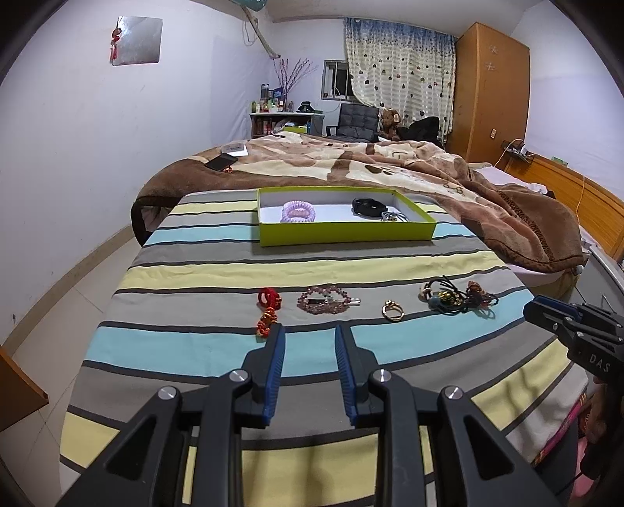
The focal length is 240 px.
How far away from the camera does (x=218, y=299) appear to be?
0.751ft

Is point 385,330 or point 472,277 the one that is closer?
point 385,330

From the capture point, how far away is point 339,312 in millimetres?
226

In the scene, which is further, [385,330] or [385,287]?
[385,287]

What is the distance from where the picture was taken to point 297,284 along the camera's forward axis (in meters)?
0.255

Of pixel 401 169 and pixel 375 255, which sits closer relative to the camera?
pixel 375 255

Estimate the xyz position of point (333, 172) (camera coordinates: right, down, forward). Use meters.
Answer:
(0.097, -0.375, 0.888)

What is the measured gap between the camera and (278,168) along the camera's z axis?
0.864 meters

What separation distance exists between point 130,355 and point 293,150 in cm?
116.0

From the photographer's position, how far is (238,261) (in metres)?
0.282

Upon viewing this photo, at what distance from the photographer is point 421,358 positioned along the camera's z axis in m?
0.184

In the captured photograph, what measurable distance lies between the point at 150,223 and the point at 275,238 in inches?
31.53

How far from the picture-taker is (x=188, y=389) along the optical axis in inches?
5.81

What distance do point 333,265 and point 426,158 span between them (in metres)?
1.338

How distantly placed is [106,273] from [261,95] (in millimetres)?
2500

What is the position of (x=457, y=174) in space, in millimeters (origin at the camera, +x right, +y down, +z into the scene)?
(853, -535, 1111)

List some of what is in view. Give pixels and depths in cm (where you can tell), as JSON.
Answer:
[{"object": "striped cloth", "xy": [194, 273], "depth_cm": 25.8}, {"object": "pink coil tie", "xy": [298, 211]}, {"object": "green tray", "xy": [345, 233], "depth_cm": 32.2}, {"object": "black band", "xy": [369, 206]}]

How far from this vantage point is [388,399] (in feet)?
0.211
